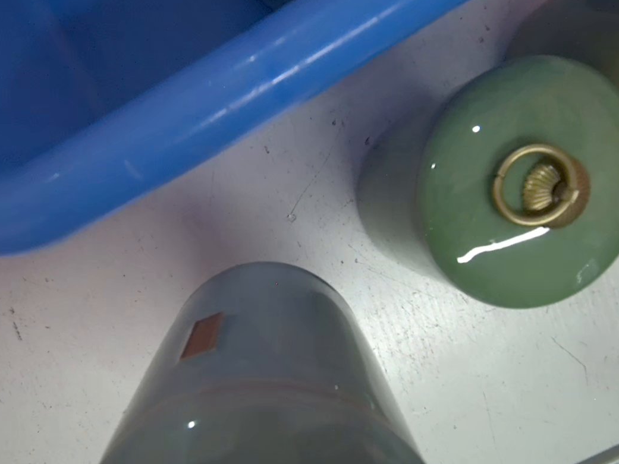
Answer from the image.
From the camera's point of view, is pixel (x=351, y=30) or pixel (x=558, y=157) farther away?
pixel (x=558, y=157)
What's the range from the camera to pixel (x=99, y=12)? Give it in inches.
8 in
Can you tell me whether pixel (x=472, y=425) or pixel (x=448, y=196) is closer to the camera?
pixel (x=448, y=196)
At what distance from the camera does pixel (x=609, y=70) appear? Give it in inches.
7 in
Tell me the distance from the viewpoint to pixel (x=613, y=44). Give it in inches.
6 in
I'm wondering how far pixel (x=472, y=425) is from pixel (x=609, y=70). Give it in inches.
7 in
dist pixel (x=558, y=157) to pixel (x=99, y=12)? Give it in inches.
8 in
